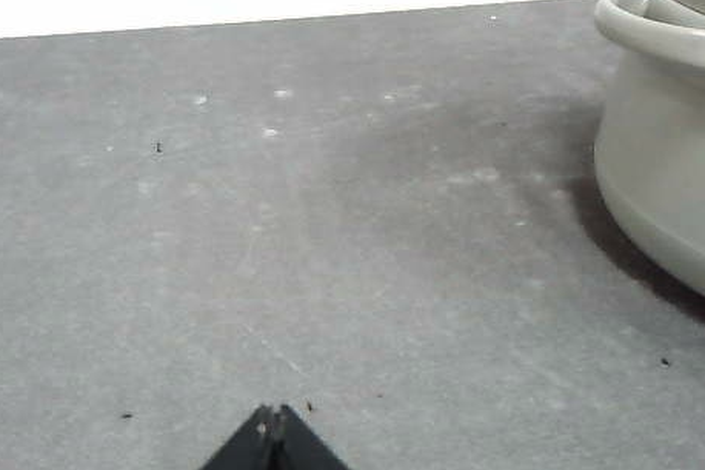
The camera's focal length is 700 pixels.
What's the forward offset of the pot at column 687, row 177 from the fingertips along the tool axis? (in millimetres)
162

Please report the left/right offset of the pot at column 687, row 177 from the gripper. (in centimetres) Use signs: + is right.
+16.4

